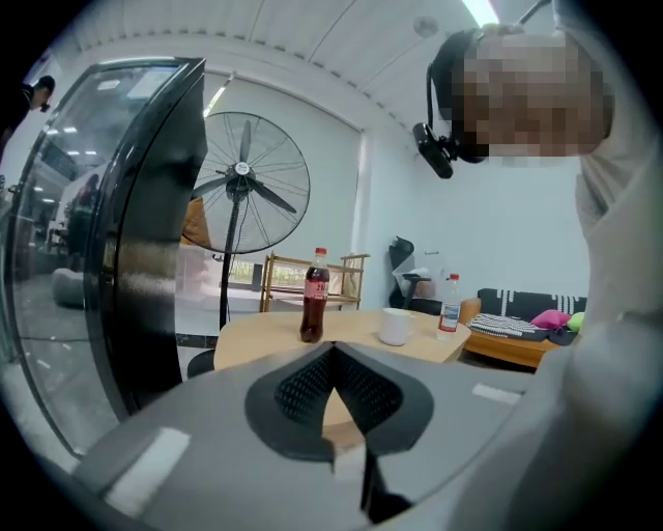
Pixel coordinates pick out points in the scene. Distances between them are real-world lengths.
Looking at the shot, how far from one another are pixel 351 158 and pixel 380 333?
1.974m

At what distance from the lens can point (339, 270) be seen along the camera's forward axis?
1.195m

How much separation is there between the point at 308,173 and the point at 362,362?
98.8 centimetres

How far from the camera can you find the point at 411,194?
1.999 m

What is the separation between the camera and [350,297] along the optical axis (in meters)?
1.283

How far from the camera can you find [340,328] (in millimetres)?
511

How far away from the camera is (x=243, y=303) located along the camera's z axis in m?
0.950

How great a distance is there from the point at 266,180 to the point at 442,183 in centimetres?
233.8

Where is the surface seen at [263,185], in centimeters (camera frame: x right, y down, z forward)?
(-36.9, -41.8, 71.7)

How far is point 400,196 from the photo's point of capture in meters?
1.855

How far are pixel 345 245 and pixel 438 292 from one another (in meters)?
1.061

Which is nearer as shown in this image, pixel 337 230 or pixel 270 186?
pixel 270 186

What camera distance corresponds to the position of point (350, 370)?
8.0cm

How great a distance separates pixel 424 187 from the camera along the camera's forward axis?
6.776 ft

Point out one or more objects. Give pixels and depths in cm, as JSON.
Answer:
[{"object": "standing fan", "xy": [243, 187], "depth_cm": 65.8}]

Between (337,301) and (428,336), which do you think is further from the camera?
(337,301)

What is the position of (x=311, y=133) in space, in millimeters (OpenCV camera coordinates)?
(-257, -1445, 1393)

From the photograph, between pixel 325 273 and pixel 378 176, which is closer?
pixel 325 273
